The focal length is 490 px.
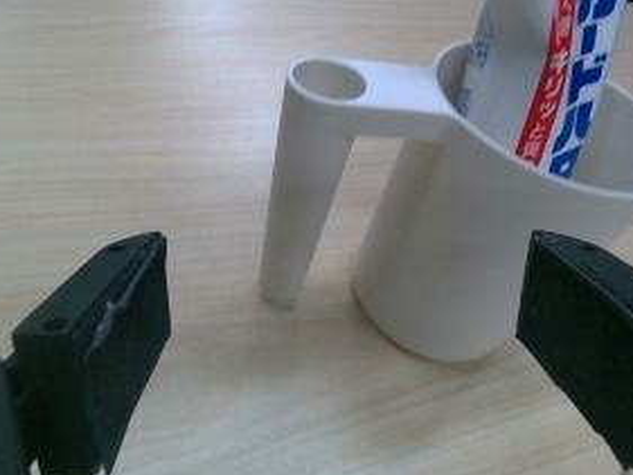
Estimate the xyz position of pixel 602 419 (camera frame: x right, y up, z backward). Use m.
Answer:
(0.044, -0.028, -0.076)

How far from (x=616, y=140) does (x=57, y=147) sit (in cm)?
23.0

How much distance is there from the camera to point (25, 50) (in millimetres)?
269

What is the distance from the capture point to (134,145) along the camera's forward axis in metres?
0.237

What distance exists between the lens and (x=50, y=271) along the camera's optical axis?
0.183 meters

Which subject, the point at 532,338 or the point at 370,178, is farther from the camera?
the point at 370,178

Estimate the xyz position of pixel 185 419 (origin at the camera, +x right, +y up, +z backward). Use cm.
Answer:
(-4.3, -6.0, -15.9)

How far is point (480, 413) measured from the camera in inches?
7.23

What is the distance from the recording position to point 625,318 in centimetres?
7.1

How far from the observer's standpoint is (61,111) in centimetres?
24.2

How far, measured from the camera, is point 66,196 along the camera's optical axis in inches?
8.17

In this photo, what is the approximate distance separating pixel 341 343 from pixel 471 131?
0.099 meters

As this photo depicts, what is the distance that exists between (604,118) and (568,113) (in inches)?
1.38

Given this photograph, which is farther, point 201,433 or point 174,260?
point 174,260

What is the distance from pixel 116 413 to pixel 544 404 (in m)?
0.173

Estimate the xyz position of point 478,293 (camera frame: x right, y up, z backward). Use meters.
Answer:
(0.052, -0.018, -0.160)

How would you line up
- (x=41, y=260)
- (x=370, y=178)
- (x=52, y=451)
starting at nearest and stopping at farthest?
(x=52, y=451) → (x=41, y=260) → (x=370, y=178)

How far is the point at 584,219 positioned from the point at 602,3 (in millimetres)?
60

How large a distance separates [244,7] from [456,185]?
288mm

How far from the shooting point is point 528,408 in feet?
0.622

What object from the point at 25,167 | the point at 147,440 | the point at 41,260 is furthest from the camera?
the point at 25,167

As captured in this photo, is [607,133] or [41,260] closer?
[607,133]

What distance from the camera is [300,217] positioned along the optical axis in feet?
0.507
